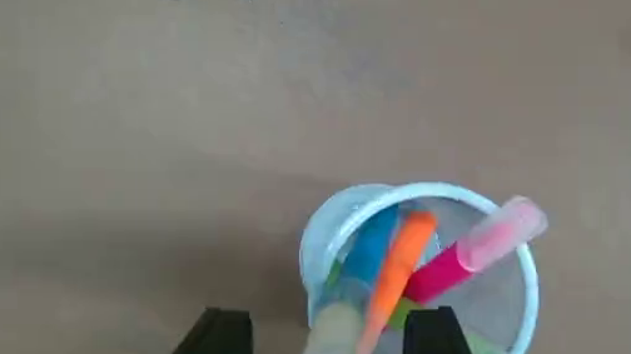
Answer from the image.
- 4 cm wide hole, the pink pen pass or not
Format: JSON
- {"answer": true}
